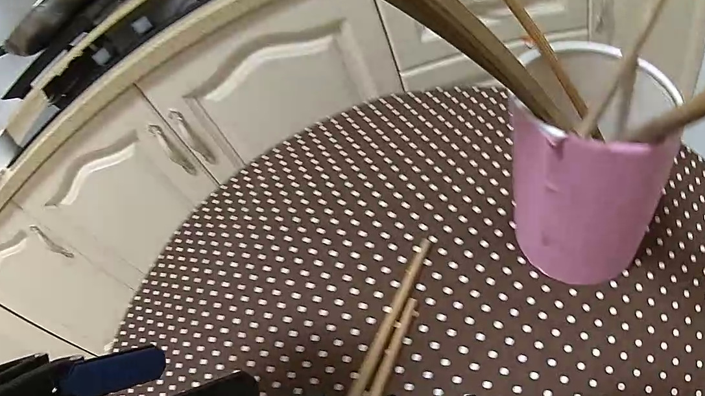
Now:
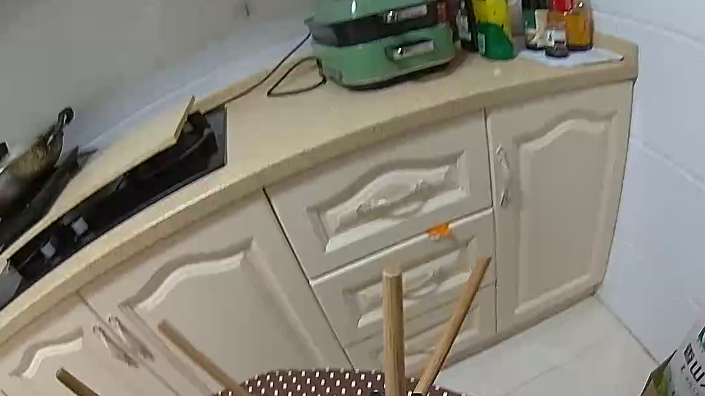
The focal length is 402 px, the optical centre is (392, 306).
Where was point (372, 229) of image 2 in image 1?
hidden
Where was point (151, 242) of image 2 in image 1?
[231, 20]
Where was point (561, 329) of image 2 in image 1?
hidden
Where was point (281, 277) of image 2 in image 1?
[370, 65]
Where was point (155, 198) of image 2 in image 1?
out of view
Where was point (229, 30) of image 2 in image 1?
out of view
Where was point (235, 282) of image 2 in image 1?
[319, 70]
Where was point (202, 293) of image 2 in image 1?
[280, 79]
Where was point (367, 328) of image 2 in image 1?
hidden
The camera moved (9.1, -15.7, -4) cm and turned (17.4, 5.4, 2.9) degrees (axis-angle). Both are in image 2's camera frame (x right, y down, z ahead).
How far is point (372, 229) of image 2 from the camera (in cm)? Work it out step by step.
Match in image 1: hidden, so can't triangulate
Estimated depth ≈ 72.2 cm
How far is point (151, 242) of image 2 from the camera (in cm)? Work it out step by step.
Match in image 1: (231, 20)
Lens distortion: too large to triangulate
Estimated depth ≈ 56.1 cm
